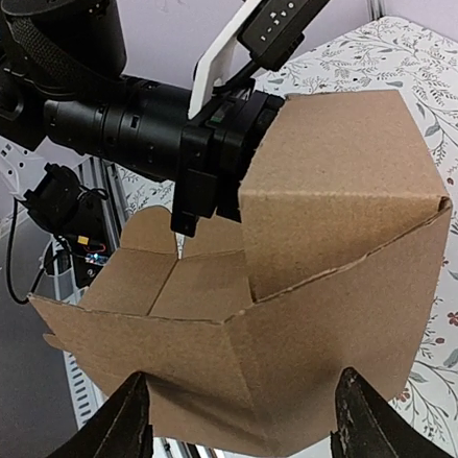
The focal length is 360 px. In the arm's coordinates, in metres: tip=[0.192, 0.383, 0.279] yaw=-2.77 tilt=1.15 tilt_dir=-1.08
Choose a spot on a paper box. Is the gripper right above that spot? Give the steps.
Paper box: pixel (243, 330)
Going straight down, the gripper lands at: (241, 388)
Error right in the image ≈ 0.009 m
Error up in the image ≈ 0.007 m
Image right, in the arm's axes = (cos(yaw), sin(yaw)) = (cos(-2.77), sin(-2.77)) = (-0.932, -0.363)
Image up, in the arm's axes = (-sin(yaw), cos(yaw)) = (0.363, -0.932)
Move = error right * image right + error up * image up = 0.009 * (-0.932, -0.363) + 0.007 * (0.363, -0.932) = (-0.006, -0.010) m
New position = tip + move = (0.192, 0.383) + (-0.006, -0.010) = (0.186, 0.373) m
Distance to move = sqrt((-0.006)^2 + (-0.010)^2) = 0.012 m
Lined up (within 0.02 m)? 0.012 < 0.02, so yes
